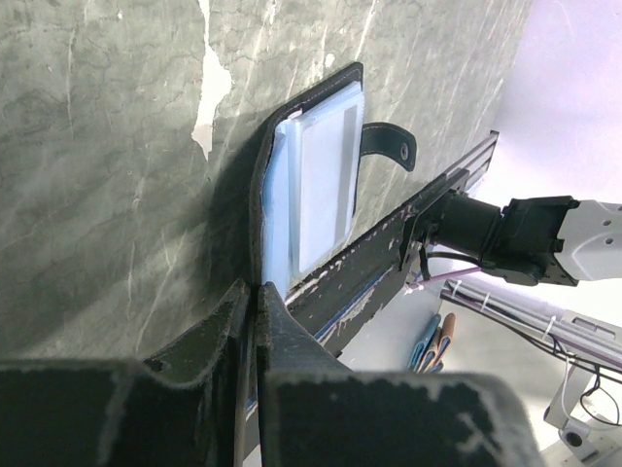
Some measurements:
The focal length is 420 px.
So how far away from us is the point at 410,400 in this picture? Roughly 3.3 cm.
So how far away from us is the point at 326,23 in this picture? Roughly 19.5 cm.
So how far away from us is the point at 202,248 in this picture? Roughly 17.7 cm.
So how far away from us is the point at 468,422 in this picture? Roughly 3.2 cm.
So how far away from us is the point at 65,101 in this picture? Roughly 10.6 cm.
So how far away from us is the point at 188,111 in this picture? Roughly 14.4 cm.
